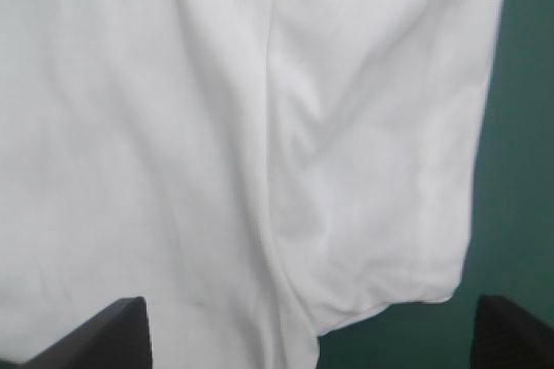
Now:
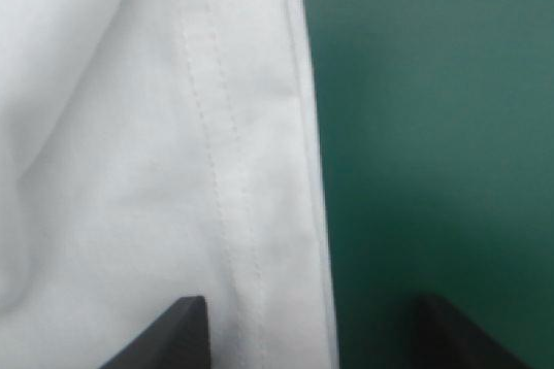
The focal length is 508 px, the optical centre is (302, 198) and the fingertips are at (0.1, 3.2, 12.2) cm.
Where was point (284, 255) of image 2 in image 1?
[452, 168]
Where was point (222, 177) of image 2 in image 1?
[429, 121]
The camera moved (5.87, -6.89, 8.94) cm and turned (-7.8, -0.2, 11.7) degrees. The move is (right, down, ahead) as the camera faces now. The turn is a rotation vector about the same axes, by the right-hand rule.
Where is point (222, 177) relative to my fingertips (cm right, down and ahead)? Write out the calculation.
Match in image 1: (429, 121)
Lens distortion: small
Corrected for the turn = (429, 121) rotated by (7.8, 0.2, -11.7) degrees = (409, 23)
Disparity in x = 409 - 222 = 187 px
Pixels from centre = 409 - 302 = 107 px
Depth = (focal length · move right - pixels from centre · move ahead) / disparity = (508 · 5.87 - 107 · 8.94) / 187 = (2981.96 - 956.58) / 187 = 2025.38 / 187 = 10.8 cm
Right of the camera = (x - centre x) · depth / focal length = (222 - 302) · 10.8 / 508 = -1.7 cm
Down from the camera = (y - centre y) · depth / focal length = (177 - 198) · 10.8 / 508 = -0.4 cm
Offset = (right, down, depth) - fingertips = (-1.7, -0.4, 10.8) - (0.1, 3.2, 12.2) = (-1.8, -3.6, -1.4) cm
Between the fingers? no
